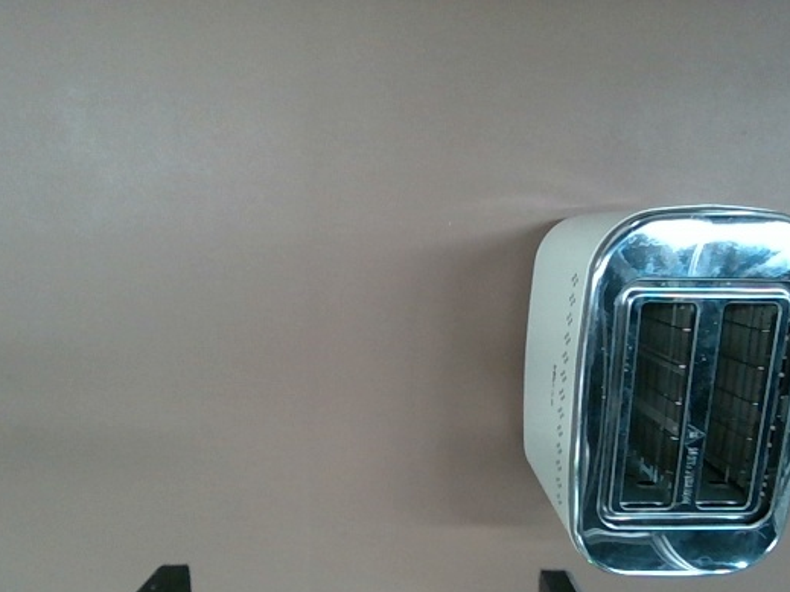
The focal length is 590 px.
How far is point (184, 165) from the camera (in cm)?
50.5
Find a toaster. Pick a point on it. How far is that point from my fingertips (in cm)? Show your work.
Where the fingertips would meet: at (369, 582), depth ≈ 16.4 cm
Toaster: at (673, 327), depth ≈ 38.3 cm
Ahead = object depth - fingertip depth = 38.3 - 16.4 = 21.9 cm
Right of the fingertips ≈ 18.4 cm
Down from the fingertips ≈ -8.6 cm
Total distance = √(ahead² + right² + down²) = √(21.9² + 18.4² + (-8.6)²) = 29.9 cm
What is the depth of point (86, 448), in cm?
56.1
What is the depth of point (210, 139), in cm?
50.1
